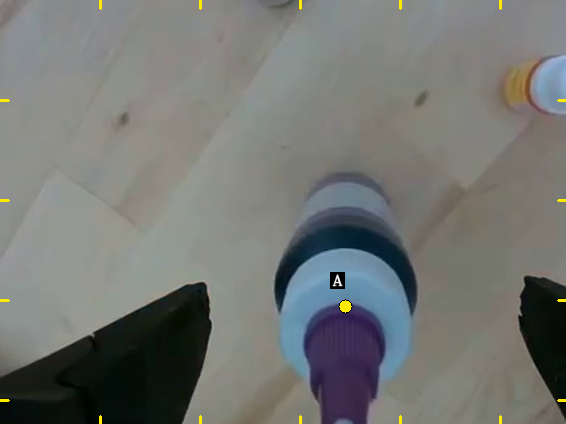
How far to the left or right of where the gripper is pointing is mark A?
0.6 centimeters left
